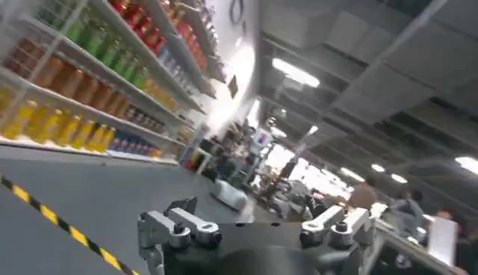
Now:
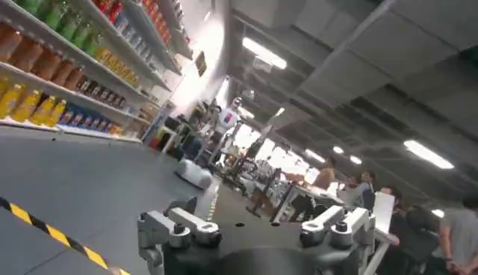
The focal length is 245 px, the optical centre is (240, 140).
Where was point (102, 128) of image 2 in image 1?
[144, 152]
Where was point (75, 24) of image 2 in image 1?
[124, 60]
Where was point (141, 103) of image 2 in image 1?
[178, 127]
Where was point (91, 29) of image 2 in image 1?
[138, 63]
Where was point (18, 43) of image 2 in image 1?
[78, 80]
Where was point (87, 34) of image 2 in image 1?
[134, 67]
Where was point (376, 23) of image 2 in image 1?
[414, 35]
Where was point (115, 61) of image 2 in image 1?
[157, 90]
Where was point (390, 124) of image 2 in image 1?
[437, 139]
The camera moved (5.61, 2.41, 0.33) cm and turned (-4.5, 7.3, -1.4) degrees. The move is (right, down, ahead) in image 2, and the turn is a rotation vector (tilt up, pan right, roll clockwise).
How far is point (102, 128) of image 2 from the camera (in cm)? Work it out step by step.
Match in image 1: (144, 152)
Lens distortion: small
Corrected for the turn = (144, 152) rotated by (4.5, -7.3, 1.4) degrees = (106, 130)
Parallax in x = 106 − 102 = 4 px, too small to triangulate
Depth by eye ≈ 322.5 cm
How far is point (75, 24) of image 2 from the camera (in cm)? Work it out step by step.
Match in image 1: (124, 60)
Lens distortion: small
Corrected for the turn = (124, 60) rotated by (4.5, -7.3, 1.4) degrees = (81, 28)
Parallax in x = 81 − 75 = 6 px, too small to triangulate
Depth by eye ≈ 176.8 cm
